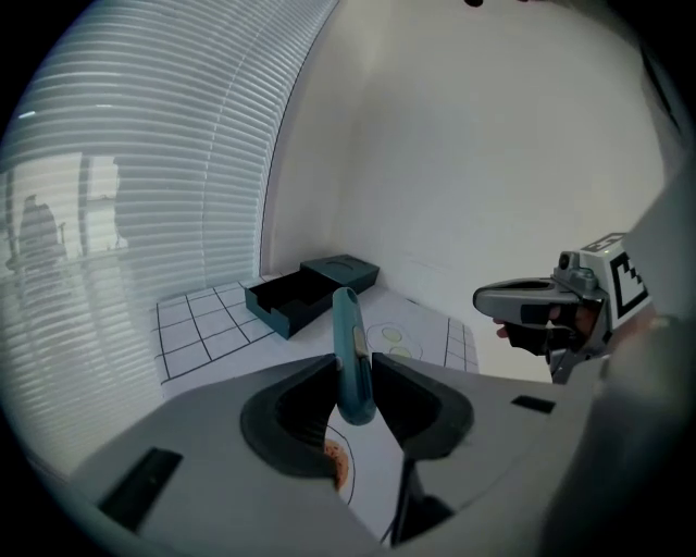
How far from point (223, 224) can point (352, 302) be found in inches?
15.57

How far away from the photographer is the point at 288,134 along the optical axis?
0.339 m

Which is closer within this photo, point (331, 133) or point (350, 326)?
point (350, 326)

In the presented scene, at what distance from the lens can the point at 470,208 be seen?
399mm

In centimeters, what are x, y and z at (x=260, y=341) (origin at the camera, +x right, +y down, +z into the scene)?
(-14.7, 10.5, 24.2)

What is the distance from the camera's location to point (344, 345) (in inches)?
4.20

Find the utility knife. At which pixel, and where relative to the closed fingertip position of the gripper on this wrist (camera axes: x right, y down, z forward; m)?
(346,325), offset (-0.010, -0.018, 0.006)

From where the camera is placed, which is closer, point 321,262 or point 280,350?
point 280,350

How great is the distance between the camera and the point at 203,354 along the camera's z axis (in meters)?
0.181

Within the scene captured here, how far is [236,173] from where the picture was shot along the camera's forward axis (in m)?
0.306

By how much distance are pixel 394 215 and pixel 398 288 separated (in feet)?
0.802

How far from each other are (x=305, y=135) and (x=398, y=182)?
1.051ft

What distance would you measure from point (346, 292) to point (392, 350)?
0.230m

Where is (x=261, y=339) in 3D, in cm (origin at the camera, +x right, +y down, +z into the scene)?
(-14.7, 10.5, 24.6)

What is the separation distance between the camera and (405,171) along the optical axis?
0.463 meters

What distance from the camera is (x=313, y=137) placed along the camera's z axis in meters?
0.400

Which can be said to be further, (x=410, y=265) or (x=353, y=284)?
(x=410, y=265)

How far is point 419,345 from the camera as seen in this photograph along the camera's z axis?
13.02 inches
